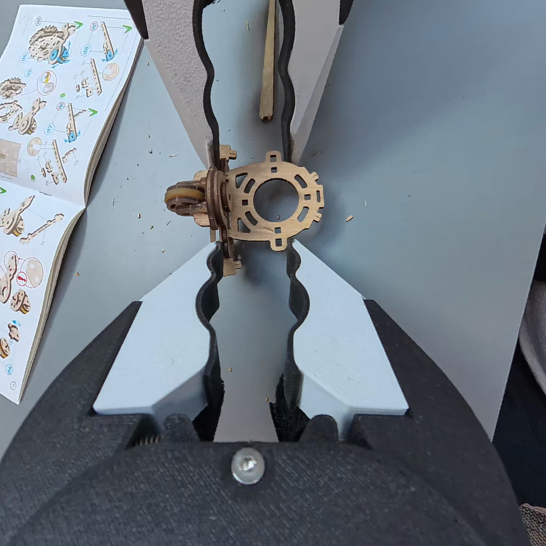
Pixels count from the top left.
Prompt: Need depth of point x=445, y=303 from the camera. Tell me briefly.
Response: Roughly 5.8 inches.

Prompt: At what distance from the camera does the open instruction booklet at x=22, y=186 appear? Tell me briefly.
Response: About 8.4 inches from the camera.

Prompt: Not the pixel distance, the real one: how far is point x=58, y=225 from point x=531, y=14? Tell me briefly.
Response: About 12.0 inches, straight-line.

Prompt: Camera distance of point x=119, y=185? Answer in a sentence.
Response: It's 7.7 inches away.

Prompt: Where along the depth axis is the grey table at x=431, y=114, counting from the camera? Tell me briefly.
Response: About 6.2 inches.

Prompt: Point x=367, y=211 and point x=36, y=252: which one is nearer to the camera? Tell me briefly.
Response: Point x=367, y=211, it seems.

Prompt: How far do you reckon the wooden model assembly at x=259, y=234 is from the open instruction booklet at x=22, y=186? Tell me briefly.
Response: roughly 8.3 inches

